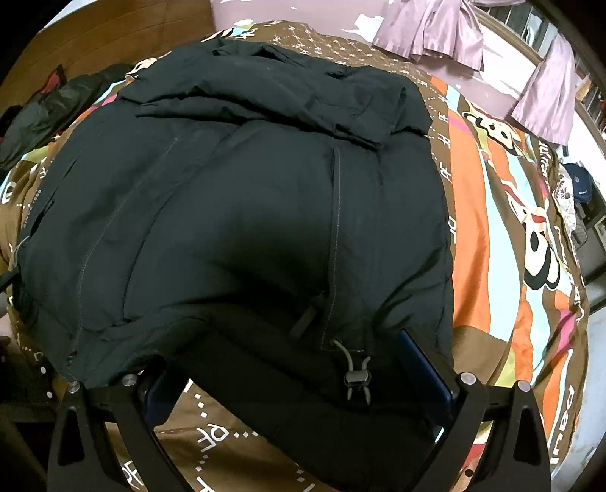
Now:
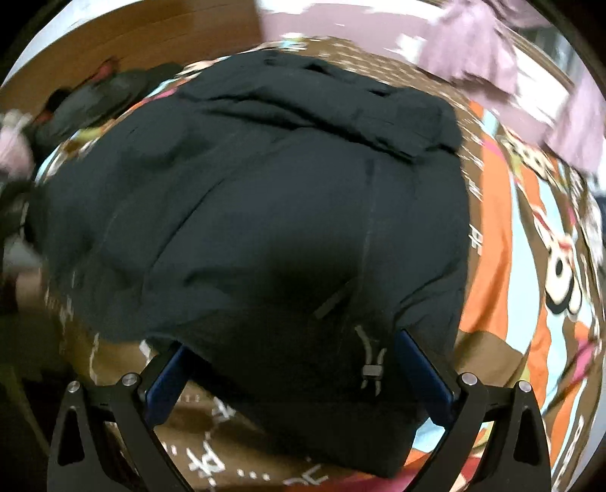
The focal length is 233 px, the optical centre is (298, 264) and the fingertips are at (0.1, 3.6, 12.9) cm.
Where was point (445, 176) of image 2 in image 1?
[414, 161]
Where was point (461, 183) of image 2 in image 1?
[432, 167]
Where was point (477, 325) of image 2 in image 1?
[459, 319]
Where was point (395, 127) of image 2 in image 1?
[355, 112]
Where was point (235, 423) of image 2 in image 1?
[224, 451]
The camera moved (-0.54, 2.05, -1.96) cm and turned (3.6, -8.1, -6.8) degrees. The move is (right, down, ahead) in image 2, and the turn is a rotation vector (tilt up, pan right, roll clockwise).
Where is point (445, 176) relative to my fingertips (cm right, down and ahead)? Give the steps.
Match in image 1: (414, 161)
Lens distortion: too large to triangulate
Depth ≈ 20.6 cm
Right of the camera ≈ 16.2 cm
Down from the camera ≈ -9.7 cm
From the fingertips = (right, down, depth) - fingertips = (16.2, -9.7, 20.6) - (0.1, 3.6, 12.9) = (16.1, -13.3, 7.7) cm
Between the fingers? no
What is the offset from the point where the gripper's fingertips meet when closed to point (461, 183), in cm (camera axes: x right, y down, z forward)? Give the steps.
Match in image 1: (432, 167)
Lens distortion: too large to triangulate
Depth ≈ 20.6 cm
Right of the camera ≈ 18.5 cm
Down from the camera ≈ -9.2 cm
From the fingertips = (right, down, depth) - fingertips = (18.5, -9.2, 20.6) - (0.1, 3.6, 12.9) = (18.4, -12.8, 7.7) cm
Between the fingers? no
